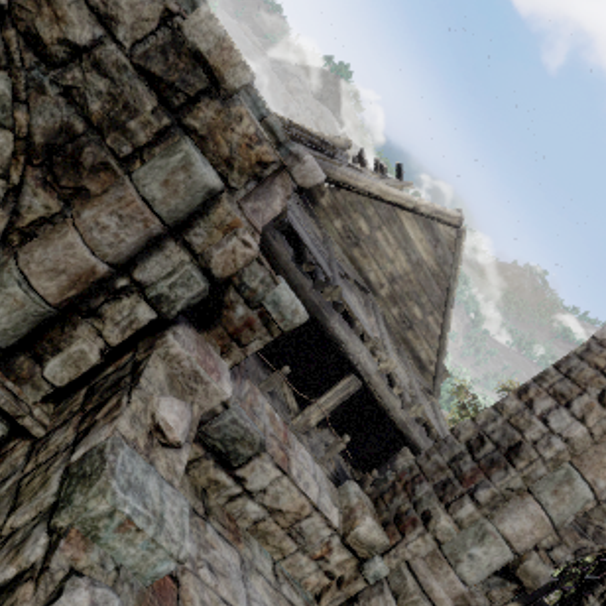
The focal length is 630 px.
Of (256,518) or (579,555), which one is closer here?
(256,518)

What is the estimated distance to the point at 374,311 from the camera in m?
15.5

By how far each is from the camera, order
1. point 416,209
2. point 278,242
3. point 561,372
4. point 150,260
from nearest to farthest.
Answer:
point 150,260, point 561,372, point 278,242, point 416,209

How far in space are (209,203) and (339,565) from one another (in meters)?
5.24

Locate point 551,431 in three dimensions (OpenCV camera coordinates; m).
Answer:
(3.14, 1.62, 7.77)

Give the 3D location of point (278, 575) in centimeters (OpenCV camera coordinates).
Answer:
(-28, 322, 737)

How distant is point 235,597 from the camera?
5993 mm

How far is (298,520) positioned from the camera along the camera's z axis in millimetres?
7481

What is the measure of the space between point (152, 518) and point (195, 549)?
2.29 meters

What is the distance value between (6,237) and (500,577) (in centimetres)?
786

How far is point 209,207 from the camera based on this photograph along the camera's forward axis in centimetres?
482

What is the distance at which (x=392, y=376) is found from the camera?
49.3ft

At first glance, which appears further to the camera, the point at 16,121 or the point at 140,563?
the point at 16,121

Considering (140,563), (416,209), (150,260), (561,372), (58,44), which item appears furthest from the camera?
(416,209)

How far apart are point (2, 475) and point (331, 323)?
8.97 meters

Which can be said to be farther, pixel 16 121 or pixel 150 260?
pixel 150 260

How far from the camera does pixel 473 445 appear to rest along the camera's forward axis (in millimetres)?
8342

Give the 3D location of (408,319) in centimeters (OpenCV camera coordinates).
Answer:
(286, 46, 1681)

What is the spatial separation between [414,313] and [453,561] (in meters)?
9.65

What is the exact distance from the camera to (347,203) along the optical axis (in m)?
15.0

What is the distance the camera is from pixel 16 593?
3.35m

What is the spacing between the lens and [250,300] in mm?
6047

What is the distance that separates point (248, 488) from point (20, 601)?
13.2ft
